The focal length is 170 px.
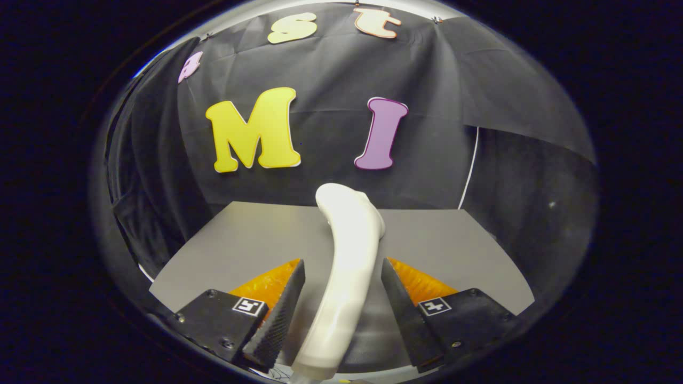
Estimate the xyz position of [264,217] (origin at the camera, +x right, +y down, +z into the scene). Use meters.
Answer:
(-0.139, 0.037, 0.277)

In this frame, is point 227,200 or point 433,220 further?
point 227,200

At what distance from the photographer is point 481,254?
193mm

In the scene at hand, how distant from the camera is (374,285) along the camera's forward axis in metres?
0.17

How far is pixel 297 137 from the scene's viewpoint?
1.699 ft

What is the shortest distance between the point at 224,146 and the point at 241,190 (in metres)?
0.20

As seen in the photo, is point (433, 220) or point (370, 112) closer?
point (433, 220)

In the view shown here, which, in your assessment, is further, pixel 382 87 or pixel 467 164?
pixel 467 164

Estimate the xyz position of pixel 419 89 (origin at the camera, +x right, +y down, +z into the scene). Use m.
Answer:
(0.265, -0.455, 0.470)

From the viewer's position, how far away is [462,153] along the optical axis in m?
0.54

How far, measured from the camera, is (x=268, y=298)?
8.2 cm

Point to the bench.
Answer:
(256, 234)

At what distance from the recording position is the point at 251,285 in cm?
9.2

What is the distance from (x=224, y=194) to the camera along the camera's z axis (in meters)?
0.58

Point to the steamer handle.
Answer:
(347, 266)

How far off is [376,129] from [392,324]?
592mm

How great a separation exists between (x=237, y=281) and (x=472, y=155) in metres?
0.78

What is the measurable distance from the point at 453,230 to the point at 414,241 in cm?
8.8

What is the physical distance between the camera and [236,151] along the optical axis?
1.620 ft
